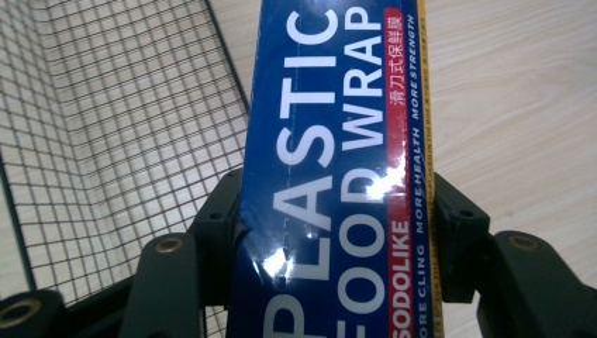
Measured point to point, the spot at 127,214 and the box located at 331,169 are 23 centimetres apart.
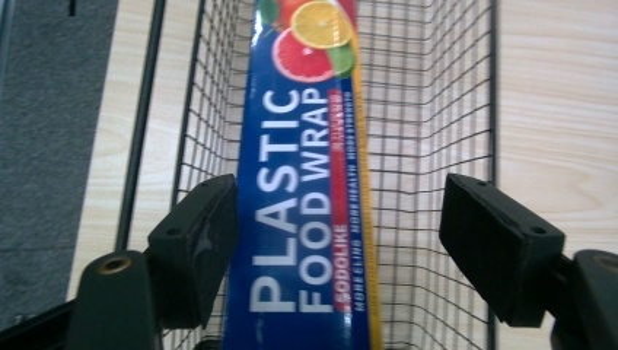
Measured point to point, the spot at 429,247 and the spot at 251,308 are 16 centimetres apart.
